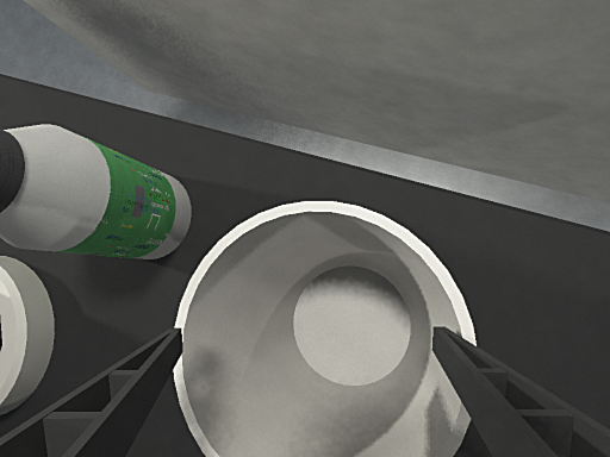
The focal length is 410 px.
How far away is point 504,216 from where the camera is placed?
178mm

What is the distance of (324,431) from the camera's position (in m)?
0.143

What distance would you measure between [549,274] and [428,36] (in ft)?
1.544

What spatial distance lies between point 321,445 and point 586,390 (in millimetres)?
110

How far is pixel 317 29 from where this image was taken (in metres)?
0.620

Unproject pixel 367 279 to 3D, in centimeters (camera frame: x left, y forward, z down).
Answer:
(-2.8, 18.5, 2.3)

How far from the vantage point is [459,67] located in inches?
23.55

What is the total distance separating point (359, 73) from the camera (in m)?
0.718

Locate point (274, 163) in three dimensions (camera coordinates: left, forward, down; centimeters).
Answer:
(1.5, 20.7, -3.2)

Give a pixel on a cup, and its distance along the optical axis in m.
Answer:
(319,339), 0.186 m

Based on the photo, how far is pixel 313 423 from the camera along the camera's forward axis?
147mm

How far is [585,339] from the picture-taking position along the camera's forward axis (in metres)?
0.165

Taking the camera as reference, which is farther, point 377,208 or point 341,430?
point 377,208

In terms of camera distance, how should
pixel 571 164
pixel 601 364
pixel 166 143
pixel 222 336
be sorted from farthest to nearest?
pixel 571 164 > pixel 166 143 > pixel 601 364 > pixel 222 336

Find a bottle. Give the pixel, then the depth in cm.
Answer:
(86,198), 14.5 cm

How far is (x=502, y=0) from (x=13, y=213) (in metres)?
0.497

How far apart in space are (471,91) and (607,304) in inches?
22.32

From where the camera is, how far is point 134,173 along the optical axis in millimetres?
173

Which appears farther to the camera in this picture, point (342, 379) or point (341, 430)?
point (342, 379)
